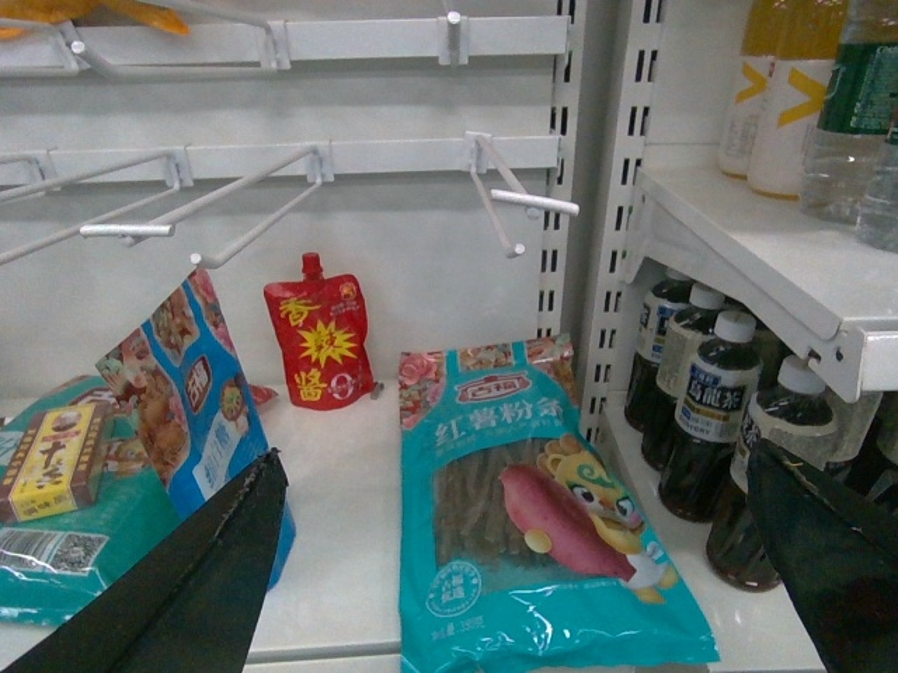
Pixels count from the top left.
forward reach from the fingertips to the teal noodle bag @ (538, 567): 7.2 inches
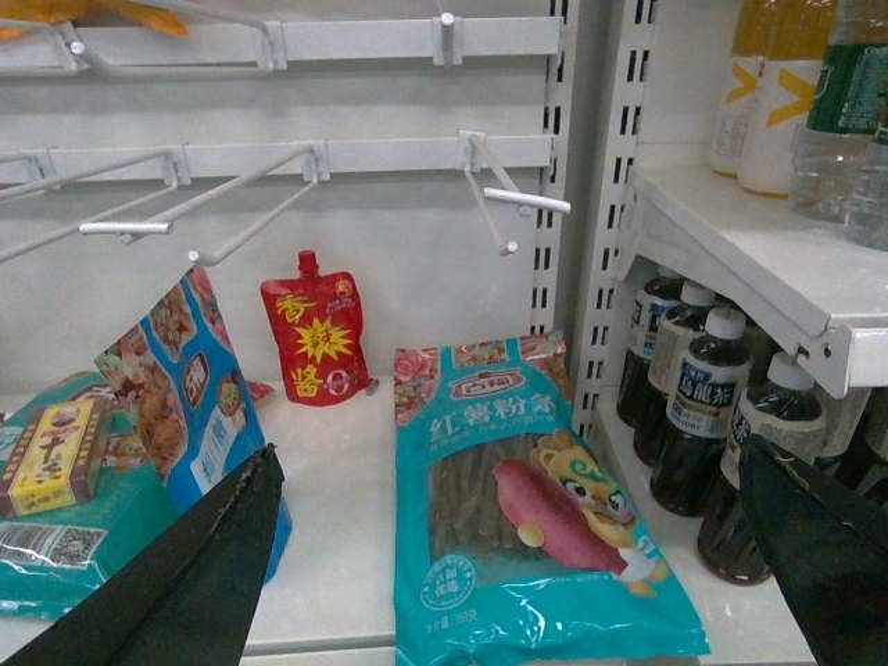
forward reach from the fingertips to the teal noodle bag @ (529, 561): 7.2 inches
